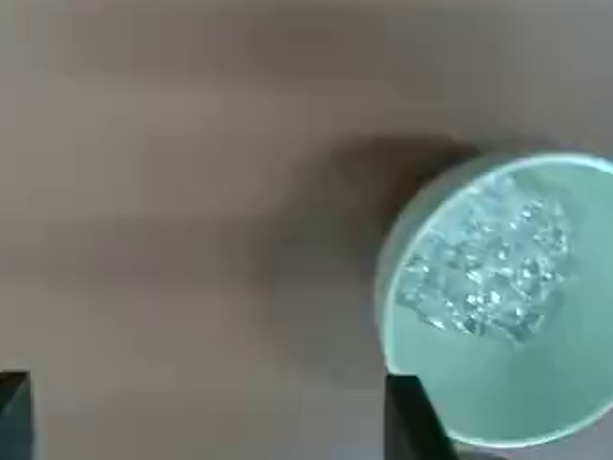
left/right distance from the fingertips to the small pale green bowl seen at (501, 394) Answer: right 11.4cm
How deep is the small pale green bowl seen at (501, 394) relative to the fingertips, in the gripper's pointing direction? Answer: 13.3cm
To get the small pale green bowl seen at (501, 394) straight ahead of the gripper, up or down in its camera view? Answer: down
